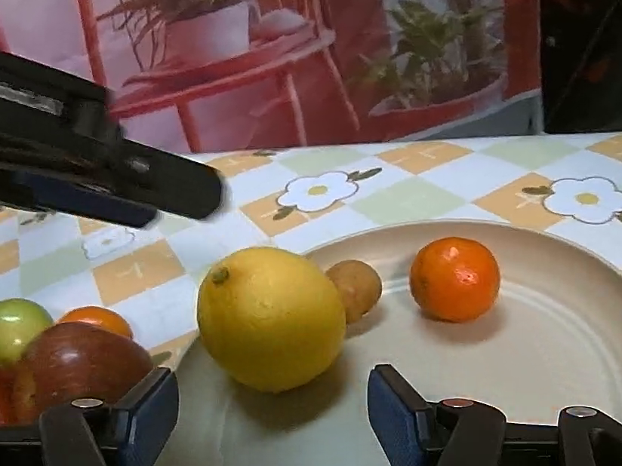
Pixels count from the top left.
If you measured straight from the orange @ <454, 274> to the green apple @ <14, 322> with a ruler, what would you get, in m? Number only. 0.212
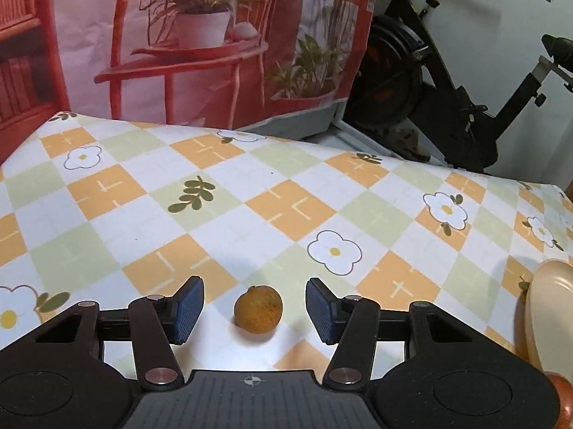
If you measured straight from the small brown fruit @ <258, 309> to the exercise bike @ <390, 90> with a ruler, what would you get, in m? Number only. 1.218
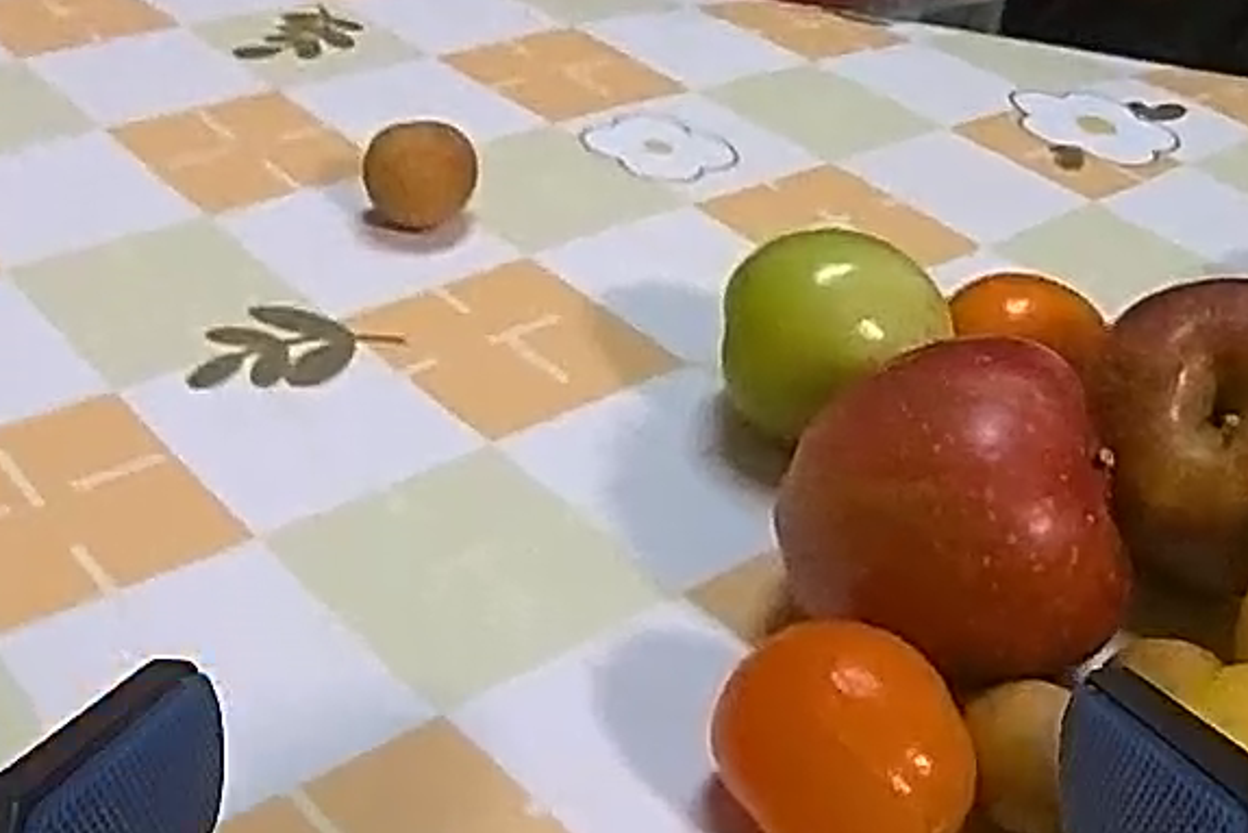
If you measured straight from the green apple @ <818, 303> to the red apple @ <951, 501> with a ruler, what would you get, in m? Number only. 0.074
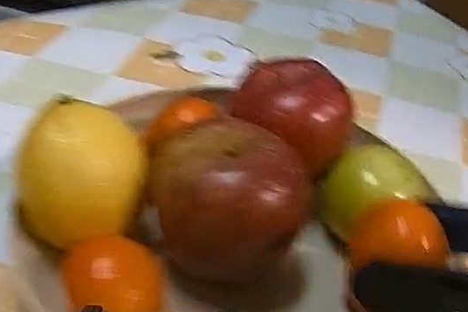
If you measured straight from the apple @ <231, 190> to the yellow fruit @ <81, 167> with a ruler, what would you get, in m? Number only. 0.056
